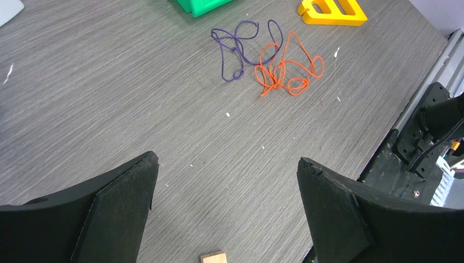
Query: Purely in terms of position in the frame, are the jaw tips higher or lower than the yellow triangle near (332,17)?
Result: lower
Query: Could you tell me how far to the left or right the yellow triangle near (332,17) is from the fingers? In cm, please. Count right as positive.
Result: 17.6
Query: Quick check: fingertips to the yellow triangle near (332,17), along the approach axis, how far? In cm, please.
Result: 32.3
